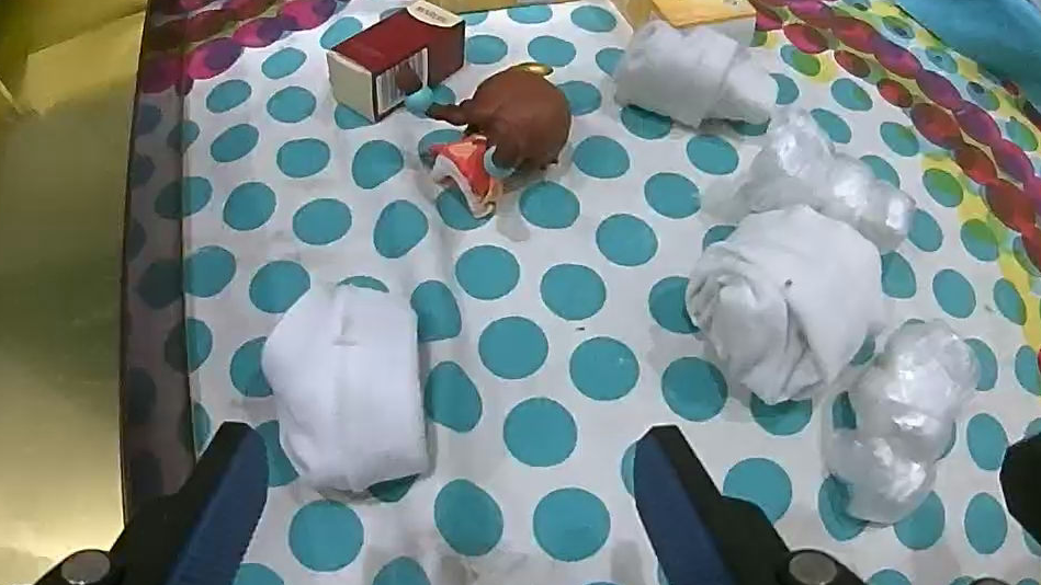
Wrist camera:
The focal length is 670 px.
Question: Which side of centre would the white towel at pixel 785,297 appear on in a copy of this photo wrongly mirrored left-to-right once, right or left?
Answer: left

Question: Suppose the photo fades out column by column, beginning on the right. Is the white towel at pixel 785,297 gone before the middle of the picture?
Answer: yes

